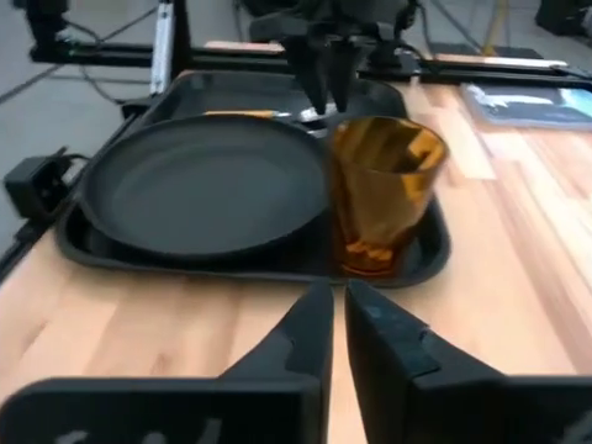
How far back from the lens is the surface at (x=236, y=300)? [centimeters]
32.3
How far back from the lens is the surface at (x=217, y=101)? [centimeters]
63.0
How far back from the lens is the surface at (x=188, y=104)? [centimeters]
61.5
How far back from the lens is the surface at (x=83, y=204)? [centimeters]
35.5
